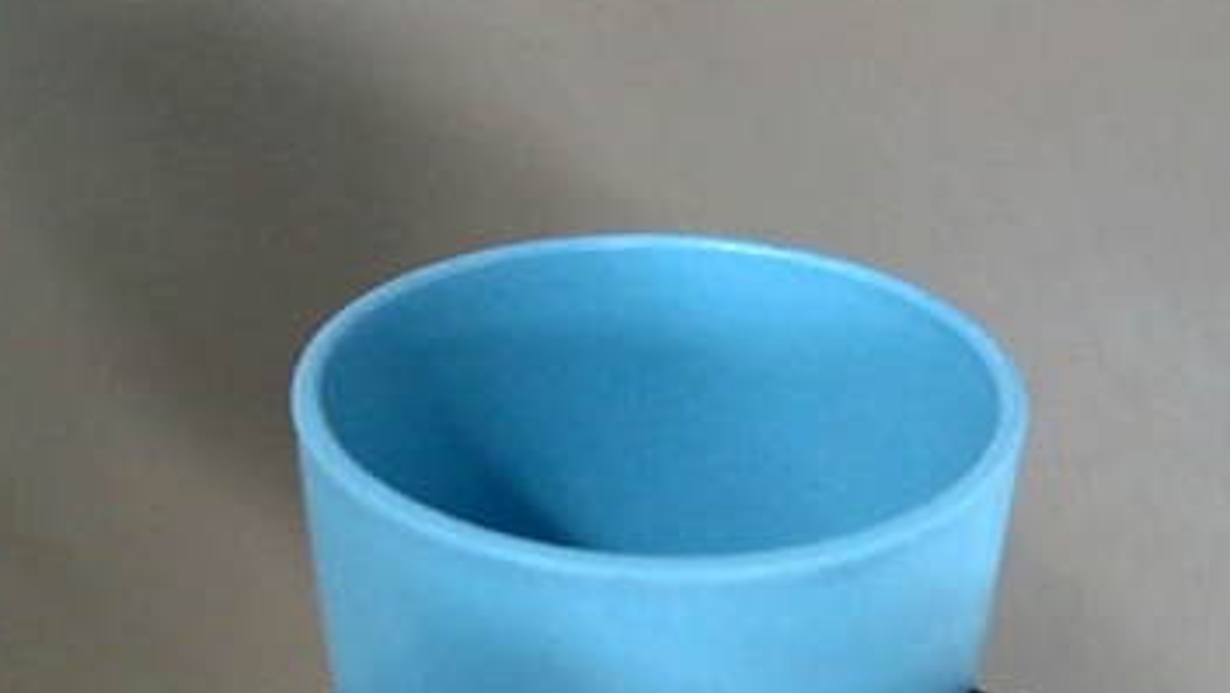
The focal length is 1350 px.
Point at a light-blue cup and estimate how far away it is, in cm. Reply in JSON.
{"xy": [660, 499], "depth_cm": 18.7}
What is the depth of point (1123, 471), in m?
0.337
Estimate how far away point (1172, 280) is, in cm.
33.5
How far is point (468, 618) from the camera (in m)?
0.125
